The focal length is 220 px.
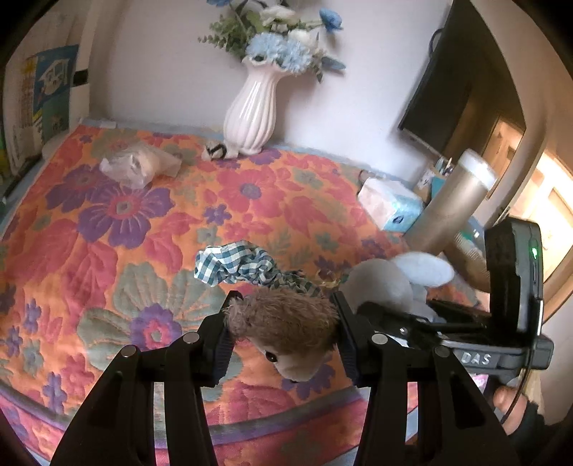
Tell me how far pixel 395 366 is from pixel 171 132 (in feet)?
1.444

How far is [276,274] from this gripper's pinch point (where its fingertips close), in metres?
0.018

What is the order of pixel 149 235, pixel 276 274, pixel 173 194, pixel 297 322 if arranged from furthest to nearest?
pixel 173 194
pixel 149 235
pixel 276 274
pixel 297 322

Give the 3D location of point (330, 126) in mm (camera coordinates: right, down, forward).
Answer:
(114, -282, 490)

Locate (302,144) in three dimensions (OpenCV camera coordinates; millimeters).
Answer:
(46, -238, 512)

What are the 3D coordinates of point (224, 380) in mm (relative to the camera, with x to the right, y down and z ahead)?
(-40, 93, 121)

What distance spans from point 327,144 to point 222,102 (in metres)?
0.284

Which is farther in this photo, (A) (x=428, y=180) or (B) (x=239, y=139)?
(A) (x=428, y=180)

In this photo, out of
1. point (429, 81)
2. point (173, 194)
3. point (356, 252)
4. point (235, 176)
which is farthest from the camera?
point (429, 81)

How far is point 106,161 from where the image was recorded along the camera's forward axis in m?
0.170

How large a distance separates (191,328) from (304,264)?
0.418ft

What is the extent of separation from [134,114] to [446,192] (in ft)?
1.948

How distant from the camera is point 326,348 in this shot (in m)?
0.090

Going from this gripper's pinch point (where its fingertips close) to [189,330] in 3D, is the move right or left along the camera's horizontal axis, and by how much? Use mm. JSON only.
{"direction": "left", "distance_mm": 67}

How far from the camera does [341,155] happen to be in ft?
1.845

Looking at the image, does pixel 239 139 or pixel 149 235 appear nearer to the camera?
pixel 149 235

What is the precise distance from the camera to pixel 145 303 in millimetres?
136

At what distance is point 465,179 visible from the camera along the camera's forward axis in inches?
8.73

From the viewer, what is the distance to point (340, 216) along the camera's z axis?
31.9 centimetres

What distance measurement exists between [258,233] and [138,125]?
13.25 inches

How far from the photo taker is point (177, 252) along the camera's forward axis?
180 mm

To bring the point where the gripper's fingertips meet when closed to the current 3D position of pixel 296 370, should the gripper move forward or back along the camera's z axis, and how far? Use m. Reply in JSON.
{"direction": "back", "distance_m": 0.041}

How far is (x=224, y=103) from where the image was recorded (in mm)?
385

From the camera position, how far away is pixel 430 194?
52.0 cm

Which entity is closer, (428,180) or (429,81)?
(429,81)

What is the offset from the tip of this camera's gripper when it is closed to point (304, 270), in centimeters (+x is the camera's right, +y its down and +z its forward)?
(2.0, -0.5, 8.8)

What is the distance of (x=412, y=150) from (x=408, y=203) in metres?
0.432
